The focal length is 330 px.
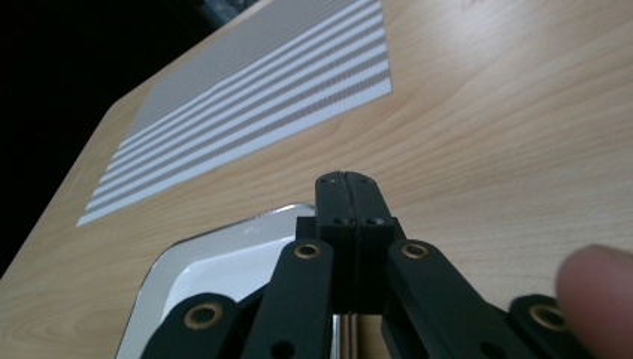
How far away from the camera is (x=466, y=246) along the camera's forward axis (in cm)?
14.1

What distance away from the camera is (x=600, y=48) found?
15.4 cm

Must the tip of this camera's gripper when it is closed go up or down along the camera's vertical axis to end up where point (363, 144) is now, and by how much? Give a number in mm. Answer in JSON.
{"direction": "up", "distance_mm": 29}

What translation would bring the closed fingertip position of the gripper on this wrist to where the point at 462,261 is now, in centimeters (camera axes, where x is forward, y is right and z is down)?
(2.7, 5.4, 2.9)

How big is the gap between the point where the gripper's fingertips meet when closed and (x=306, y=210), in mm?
72

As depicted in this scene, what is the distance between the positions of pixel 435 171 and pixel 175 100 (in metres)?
0.421

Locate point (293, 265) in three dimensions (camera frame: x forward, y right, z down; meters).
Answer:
(0.065, -0.005, 0.017)

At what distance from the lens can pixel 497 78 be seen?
17.8 cm

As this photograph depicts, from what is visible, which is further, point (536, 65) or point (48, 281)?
point (48, 281)

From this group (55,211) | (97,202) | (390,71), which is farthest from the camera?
(55,211)

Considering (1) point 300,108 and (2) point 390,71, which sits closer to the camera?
(2) point 390,71

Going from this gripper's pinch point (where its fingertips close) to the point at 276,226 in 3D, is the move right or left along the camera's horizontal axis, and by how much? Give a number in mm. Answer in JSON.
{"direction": "left", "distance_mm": 32}

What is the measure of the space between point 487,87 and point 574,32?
0.156 feet

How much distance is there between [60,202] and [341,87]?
1.774ft

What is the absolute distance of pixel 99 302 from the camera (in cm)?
29.6

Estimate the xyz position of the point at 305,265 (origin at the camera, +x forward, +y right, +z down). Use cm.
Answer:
(6.6, -0.2, 1.7)

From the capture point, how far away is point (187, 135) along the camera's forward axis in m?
0.382

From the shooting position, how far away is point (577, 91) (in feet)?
0.491

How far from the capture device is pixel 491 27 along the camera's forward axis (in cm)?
20.0

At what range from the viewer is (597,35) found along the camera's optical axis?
0.159 metres

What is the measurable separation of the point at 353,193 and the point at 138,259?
0.277 meters

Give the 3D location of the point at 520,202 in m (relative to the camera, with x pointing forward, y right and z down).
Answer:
(0.138, 0.088, 0.010)

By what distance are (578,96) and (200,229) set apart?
0.256 metres

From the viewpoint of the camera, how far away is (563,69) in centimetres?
15.9

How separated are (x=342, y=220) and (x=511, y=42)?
175 mm

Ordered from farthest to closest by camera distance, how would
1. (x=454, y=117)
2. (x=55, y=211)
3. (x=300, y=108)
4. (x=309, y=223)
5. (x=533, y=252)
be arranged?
1. (x=55, y=211)
2. (x=300, y=108)
3. (x=454, y=117)
4. (x=533, y=252)
5. (x=309, y=223)
